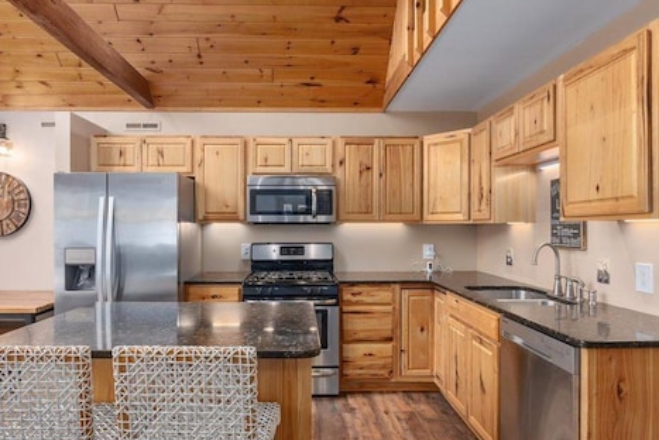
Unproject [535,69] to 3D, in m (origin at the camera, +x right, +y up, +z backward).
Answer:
(1.47, 1.08, -3.50)

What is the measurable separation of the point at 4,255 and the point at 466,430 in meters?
4.55

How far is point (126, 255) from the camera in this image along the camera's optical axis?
12.0ft

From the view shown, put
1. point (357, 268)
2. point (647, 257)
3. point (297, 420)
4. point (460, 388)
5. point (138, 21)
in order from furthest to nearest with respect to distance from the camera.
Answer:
point (357, 268), point (138, 21), point (460, 388), point (647, 257), point (297, 420)

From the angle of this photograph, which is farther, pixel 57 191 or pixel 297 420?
pixel 57 191

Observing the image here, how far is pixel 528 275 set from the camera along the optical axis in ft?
12.0

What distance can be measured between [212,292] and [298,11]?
2.46m

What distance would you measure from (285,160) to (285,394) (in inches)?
114

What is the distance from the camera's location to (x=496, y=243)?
434cm

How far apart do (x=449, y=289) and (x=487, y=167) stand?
98cm

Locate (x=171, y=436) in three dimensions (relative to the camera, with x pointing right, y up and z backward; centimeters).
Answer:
(-50, -68, -142)

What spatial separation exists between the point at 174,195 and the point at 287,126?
4.98ft

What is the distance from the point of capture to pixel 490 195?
3.63m

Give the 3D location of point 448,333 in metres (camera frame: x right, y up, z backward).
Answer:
(0.89, -0.86, -3.57)

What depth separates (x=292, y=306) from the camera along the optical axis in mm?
2596

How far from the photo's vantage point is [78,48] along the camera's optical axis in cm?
320

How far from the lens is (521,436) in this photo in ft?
7.64

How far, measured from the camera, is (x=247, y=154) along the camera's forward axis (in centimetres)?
443

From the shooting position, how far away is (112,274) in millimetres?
3570

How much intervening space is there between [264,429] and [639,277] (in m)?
1.99

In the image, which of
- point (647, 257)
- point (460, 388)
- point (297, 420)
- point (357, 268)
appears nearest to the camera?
point (297, 420)

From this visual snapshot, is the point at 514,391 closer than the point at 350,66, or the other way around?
the point at 514,391

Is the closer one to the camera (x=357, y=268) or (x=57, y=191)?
(x=57, y=191)
